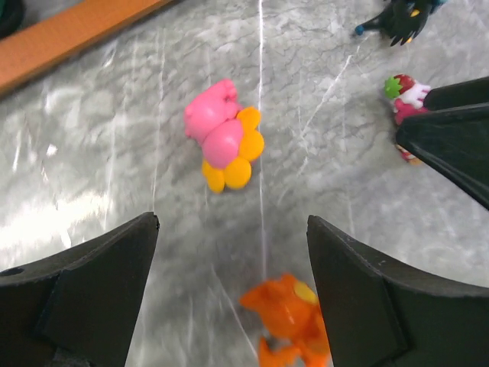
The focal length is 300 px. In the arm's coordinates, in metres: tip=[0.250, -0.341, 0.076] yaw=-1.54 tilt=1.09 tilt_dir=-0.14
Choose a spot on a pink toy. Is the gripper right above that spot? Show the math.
Pink toy: pixel (223, 128)
Spot straight below the gripper: (207, 226)
Offset right in the image ≈ -0.001 m
Offset up in the image ≈ 0.055 m
Image right, in the arm's axes = (cos(yaw), sin(yaw)) = (cos(-1.54), sin(-1.54)) = (0.031, -1.000)
Image up, in the arm's axes = (-sin(yaw), cos(yaw)) = (1.000, 0.031)
Move = offset right × image right + offset up × image up = -0.001 × (0.031, -1.000) + 0.055 × (1.000, 0.031) = (0.055, 0.003) m
New position = tip + move = (0.250, -0.341) + (0.055, 0.003) = (0.305, -0.338) m
Length of the move = √(0.055² + 0.003²) = 0.055 m
Lined up (within 0.02 m)? 0.055 ≥ 0.02, so no
